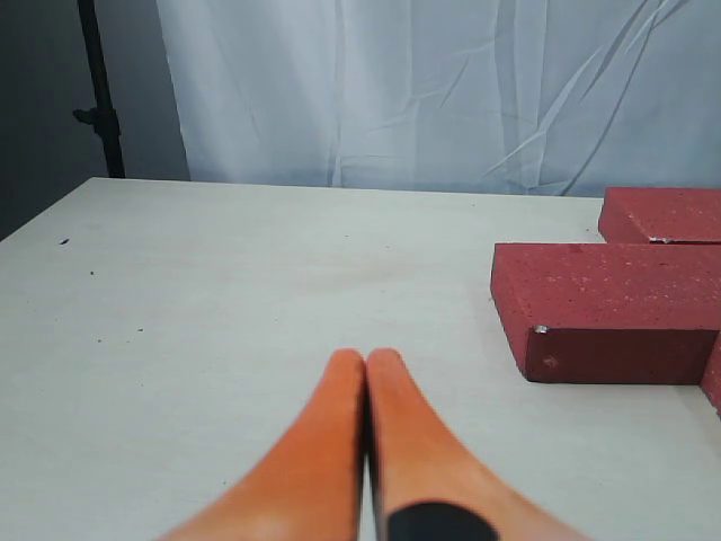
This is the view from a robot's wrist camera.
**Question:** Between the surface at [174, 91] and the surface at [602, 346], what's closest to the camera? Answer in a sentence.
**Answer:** The closer one is the surface at [602, 346].

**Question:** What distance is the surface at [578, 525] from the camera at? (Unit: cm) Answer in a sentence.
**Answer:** I'd say 29.6 cm.

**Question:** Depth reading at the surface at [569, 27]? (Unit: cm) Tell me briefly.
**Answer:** Close to 61.8 cm.

